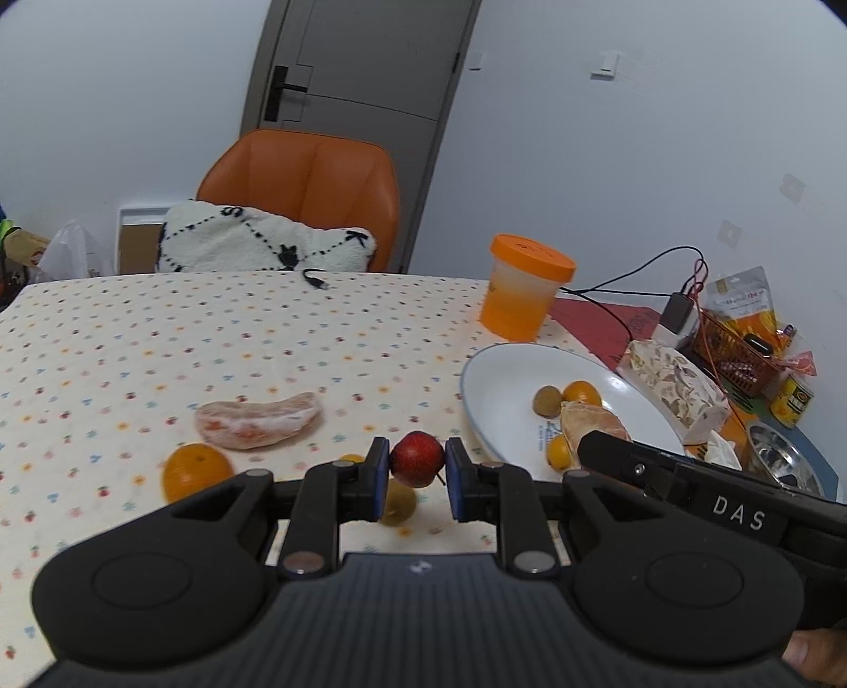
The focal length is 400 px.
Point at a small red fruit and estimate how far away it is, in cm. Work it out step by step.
Pixel: (417, 458)
Endpoints: (397, 480), (437, 440)
Span in the image = sqrt((437 - 397)^2 + (480 - 440)^2) = 57 px
Actual span: about 2.1 cm
Distance from the camera = focal length * actual span / span in the image = 400 * 2.1 / 57 = 14.7 cm
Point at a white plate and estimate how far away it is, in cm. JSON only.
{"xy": [498, 364], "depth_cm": 33.6}
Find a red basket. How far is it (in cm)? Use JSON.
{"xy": [741, 349], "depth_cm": 55.0}
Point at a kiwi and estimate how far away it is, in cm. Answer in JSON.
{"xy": [398, 502], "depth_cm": 20.2}
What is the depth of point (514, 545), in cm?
6.5
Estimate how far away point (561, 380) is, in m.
0.36
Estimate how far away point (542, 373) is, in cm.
35.8
